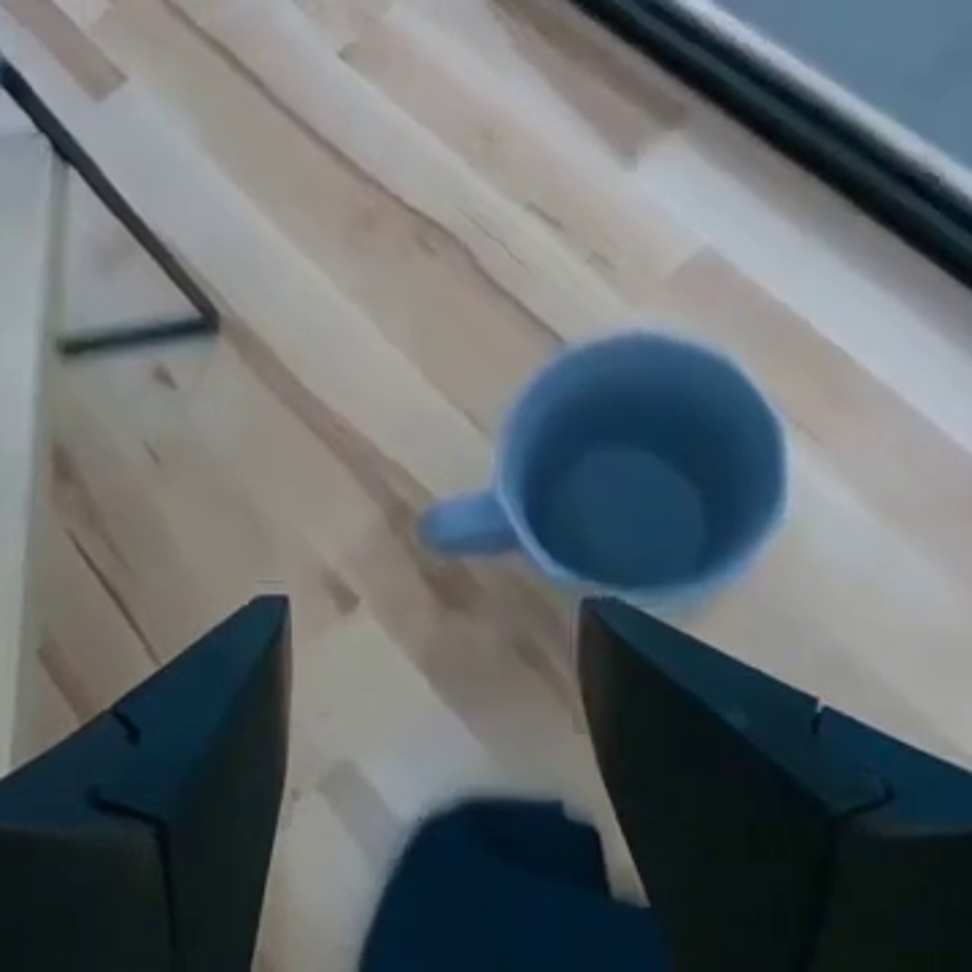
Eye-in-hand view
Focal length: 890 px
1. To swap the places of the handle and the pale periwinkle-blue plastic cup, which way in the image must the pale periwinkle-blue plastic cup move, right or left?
left
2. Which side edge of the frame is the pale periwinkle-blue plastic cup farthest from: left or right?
left
